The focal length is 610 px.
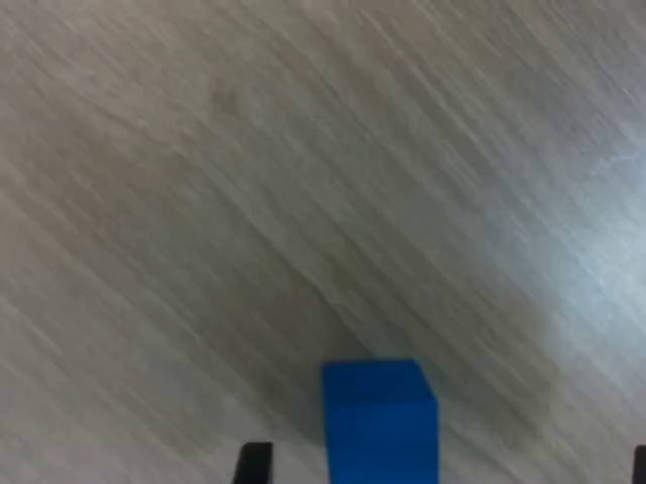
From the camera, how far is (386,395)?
5.71 inches

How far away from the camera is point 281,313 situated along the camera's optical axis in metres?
0.161

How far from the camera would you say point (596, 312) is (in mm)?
165

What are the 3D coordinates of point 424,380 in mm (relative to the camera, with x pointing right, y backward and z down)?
(25, -152, 34)

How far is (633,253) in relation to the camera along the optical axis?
0.162m

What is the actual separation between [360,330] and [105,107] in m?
0.085

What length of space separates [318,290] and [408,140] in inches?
1.76

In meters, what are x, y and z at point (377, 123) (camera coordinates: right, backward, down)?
(0.014, -0.152, -0.030)

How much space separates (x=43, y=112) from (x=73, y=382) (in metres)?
0.069

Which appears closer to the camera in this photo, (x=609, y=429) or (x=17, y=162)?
(x=17, y=162)

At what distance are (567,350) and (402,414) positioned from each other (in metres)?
0.055

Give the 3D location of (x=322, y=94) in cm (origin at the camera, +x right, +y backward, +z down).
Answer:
(0.0, -15.0, -3.7)

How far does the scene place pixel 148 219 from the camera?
155mm

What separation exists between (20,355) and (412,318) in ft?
0.335

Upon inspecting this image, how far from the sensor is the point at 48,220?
15.4cm

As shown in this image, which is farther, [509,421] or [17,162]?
[509,421]

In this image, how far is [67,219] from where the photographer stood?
0.505ft

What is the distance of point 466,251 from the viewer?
0.525ft

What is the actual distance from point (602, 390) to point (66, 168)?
0.152 metres

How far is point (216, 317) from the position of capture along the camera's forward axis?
0.161 metres
